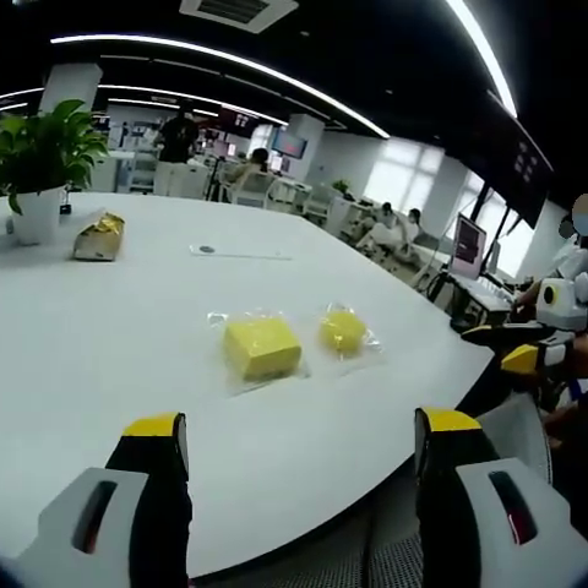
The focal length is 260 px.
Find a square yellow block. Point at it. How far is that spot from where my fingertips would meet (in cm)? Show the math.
Where the fingertips would meet: at (296, 394), depth ≈ 12.4 cm
Square yellow block: at (262, 348), depth ≈ 31.7 cm
Ahead = object depth - fingertip depth = 31.7 - 12.4 = 19.3 cm
Right of the fingertips ≈ -4.5 cm
Down from the fingertips ≈ 1.7 cm
Total distance = √(ahead² + right² + down²) = √(19.3² + (-4.5)² + 1.7²) = 19.9 cm
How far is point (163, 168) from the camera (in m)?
2.233
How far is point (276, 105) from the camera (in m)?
5.362
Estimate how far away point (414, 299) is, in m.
0.818
